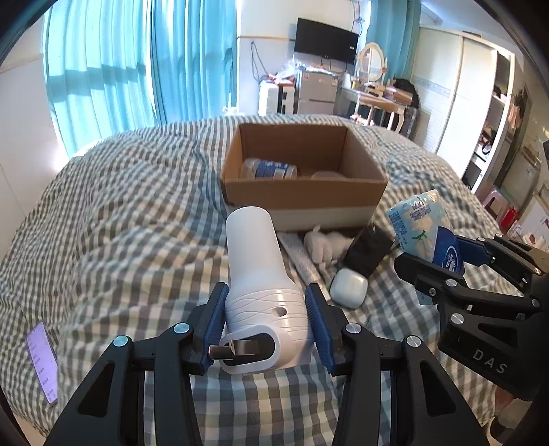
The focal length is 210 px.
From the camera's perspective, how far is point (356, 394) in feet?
0.145

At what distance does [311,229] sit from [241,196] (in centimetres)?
11.3

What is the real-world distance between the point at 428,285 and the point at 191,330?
0.125 meters

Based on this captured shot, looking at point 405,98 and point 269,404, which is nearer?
point 269,404

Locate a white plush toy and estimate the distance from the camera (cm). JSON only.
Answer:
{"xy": [324, 245], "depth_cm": 27.9}

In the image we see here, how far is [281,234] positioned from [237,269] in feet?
0.634

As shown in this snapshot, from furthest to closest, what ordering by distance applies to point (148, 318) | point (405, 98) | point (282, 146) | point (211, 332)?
point (405, 98), point (282, 146), point (148, 318), point (211, 332)

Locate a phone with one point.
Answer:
(43,364)

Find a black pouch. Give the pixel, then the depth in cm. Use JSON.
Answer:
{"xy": [369, 249], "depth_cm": 26.4}

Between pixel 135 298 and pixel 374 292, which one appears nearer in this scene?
pixel 135 298

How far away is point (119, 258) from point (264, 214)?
163mm

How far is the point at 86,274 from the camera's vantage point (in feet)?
0.541

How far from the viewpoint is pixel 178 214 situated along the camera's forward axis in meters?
0.293

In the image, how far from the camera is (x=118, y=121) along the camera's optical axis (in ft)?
3.460

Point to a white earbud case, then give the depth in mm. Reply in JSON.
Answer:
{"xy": [348, 286], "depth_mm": 252}

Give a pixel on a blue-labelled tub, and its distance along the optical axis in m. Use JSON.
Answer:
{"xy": [269, 169], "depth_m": 0.333}

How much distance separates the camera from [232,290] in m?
0.103

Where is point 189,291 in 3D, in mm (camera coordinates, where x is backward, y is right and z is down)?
(-185, -72, 52)

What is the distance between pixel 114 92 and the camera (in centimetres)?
89.0

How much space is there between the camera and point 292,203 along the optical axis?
0.263 m

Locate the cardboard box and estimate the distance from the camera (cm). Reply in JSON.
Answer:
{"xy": [302, 202], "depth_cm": 26.3}

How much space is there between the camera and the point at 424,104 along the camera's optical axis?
5.731 feet

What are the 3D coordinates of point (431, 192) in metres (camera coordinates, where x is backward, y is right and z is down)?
(-0.120, 0.124, -0.032)
